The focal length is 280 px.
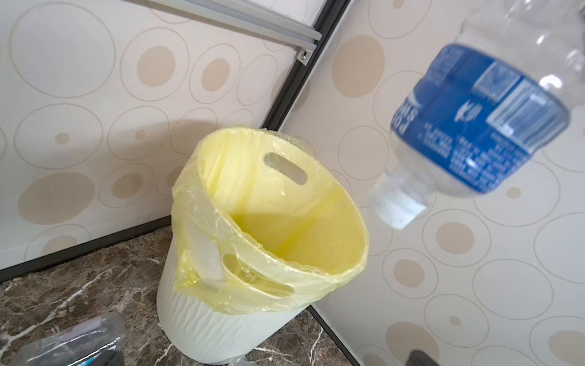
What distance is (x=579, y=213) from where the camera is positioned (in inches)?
18.10

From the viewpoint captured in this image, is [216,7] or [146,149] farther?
[146,149]

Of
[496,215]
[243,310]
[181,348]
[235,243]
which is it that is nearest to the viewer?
[235,243]

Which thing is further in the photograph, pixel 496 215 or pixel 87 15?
pixel 496 215

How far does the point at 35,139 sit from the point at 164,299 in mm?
274

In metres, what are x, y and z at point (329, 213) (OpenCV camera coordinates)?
(0.061, 0.051, 0.497)

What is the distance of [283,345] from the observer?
0.553 metres

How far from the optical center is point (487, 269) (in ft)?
1.740

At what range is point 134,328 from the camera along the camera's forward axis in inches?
16.73

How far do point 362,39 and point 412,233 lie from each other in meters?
0.368

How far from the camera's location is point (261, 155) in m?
0.499

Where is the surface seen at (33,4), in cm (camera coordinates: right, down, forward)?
(-24.9, -16.0, 25.9)

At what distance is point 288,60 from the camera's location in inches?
24.15

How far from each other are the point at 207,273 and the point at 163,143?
0.280 meters

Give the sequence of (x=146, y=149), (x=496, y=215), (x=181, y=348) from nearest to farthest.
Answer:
(x=181, y=348), (x=146, y=149), (x=496, y=215)

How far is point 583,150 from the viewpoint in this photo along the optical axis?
1.473 feet

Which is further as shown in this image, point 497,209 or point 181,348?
point 497,209

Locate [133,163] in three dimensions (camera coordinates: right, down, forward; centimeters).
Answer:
(-28.3, -3.2, 47.9)

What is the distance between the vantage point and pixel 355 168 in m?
0.628

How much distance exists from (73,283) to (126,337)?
0.458ft

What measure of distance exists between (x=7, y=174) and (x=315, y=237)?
0.458 metres

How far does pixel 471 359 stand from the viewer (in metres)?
0.565

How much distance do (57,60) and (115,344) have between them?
34.6 centimetres
